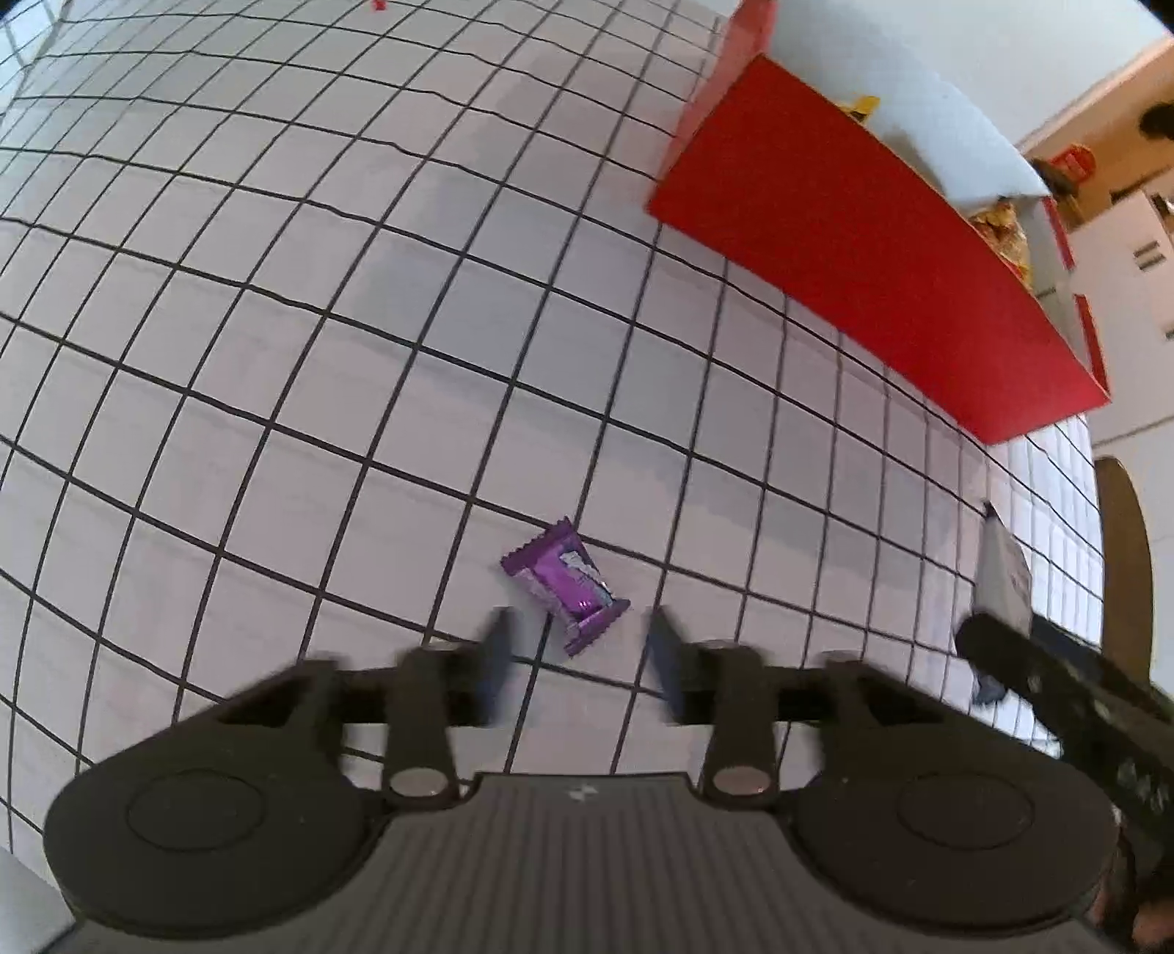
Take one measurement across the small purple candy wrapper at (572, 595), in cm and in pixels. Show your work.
Real span: about 4.1 cm
Edges: (531, 540), (601, 635)
Span in pixels = sqrt((601 - 531)^2 + (635 - 540)^2) = 118 px
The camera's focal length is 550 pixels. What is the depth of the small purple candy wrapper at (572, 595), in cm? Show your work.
Distance = focal length * real span / span in pixels = 550 * 4.1 / 118 = 19.1 cm
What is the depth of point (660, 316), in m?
0.232
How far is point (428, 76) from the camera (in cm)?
22.6
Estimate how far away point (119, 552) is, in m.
0.140
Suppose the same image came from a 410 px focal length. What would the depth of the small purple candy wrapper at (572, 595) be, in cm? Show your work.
Distance = focal length * real span / span in pixels = 410 * 4.1 / 118 = 14.2 cm
